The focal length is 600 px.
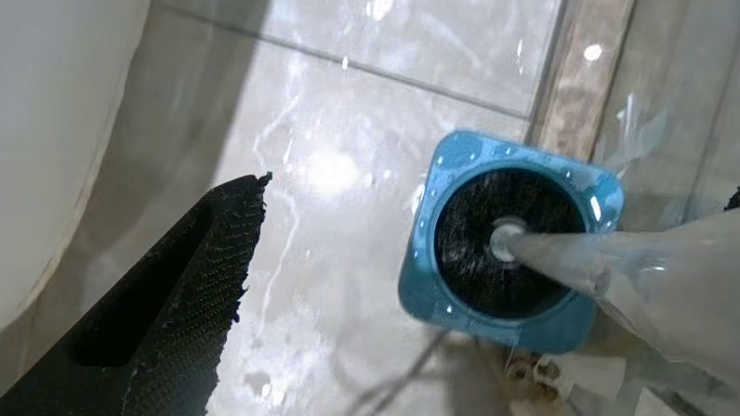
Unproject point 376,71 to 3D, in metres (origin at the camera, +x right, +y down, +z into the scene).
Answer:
(0.007, -0.107, 0.476)

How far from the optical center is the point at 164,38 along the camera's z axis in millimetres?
494

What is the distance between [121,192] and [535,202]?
1.115ft

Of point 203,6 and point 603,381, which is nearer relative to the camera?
point 603,381

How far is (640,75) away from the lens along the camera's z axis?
41.0 cm

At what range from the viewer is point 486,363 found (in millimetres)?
466

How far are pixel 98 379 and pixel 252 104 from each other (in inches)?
16.88

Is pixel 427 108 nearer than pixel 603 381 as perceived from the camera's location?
No

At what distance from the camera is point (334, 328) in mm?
483

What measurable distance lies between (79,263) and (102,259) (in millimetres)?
18

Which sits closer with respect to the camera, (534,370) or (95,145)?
(534,370)

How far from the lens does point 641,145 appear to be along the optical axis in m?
0.315

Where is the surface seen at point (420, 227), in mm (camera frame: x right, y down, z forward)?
(26, 9, 305)

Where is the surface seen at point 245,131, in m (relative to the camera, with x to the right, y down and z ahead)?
(-0.096, -0.061, 0.489)

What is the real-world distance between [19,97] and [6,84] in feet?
0.049

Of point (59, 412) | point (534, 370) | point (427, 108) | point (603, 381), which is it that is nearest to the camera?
point (59, 412)

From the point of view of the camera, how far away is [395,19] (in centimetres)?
47.5

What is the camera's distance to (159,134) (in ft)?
1.620

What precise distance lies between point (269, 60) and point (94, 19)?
121 mm

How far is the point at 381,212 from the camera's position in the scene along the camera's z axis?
0.475 m

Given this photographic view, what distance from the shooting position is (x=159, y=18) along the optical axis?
1.620 ft

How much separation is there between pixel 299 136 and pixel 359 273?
117 millimetres

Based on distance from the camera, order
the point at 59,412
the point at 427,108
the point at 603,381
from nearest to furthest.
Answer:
the point at 59,412 → the point at 603,381 → the point at 427,108
